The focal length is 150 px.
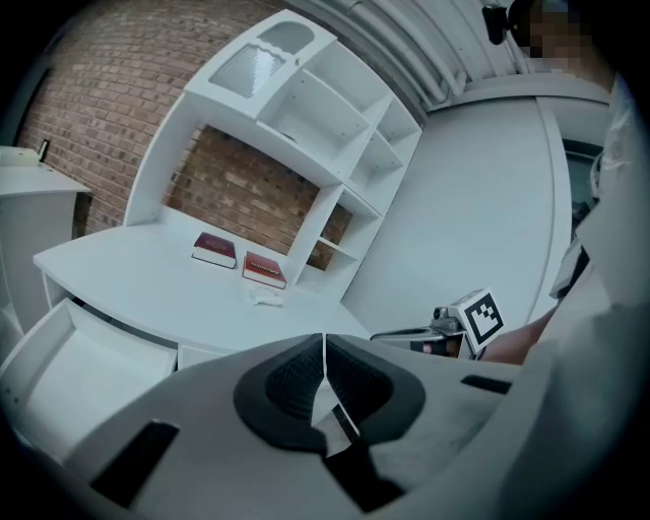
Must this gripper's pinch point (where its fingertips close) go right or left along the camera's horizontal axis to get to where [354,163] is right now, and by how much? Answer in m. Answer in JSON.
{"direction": "right", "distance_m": 0.126}

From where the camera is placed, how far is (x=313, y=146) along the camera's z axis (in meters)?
0.705

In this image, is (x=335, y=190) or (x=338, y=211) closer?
(x=335, y=190)

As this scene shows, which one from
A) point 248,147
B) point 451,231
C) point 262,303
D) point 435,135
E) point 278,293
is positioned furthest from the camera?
point 435,135

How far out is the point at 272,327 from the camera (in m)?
0.352

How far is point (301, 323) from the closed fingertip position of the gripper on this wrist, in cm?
36.1

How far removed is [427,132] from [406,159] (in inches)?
32.99

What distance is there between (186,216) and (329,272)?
31.99 inches

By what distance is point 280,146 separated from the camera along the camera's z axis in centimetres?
50.6

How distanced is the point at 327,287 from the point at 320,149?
772mm

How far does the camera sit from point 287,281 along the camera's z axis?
686 millimetres

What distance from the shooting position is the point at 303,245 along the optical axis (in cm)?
70.2

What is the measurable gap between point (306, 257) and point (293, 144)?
1.445 feet

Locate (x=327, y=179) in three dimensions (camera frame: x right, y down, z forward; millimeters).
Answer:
(16, -359, 637)

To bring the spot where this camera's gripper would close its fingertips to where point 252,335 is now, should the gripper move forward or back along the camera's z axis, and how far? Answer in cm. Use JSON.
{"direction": "forward", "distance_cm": 18.1}

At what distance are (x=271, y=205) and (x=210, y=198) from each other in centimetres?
32.0

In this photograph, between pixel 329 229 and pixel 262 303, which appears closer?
pixel 262 303

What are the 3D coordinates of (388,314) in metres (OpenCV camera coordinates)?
(0.410, 0.349, 0.897)

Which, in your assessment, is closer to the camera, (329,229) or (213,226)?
(213,226)

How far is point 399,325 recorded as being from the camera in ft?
2.687

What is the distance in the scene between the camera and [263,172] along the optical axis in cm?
70.7

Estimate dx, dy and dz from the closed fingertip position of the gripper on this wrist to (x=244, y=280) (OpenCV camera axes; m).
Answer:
(-0.285, 0.021, 0.386)

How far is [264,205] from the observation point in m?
0.768

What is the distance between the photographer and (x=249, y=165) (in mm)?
664

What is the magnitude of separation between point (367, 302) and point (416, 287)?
36.3 centimetres

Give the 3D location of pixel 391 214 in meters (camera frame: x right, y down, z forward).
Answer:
(0.530, -0.351, 1.115)

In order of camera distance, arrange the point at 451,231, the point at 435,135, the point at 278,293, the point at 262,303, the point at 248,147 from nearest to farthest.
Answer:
the point at 262,303 → the point at 278,293 → the point at 248,147 → the point at 451,231 → the point at 435,135
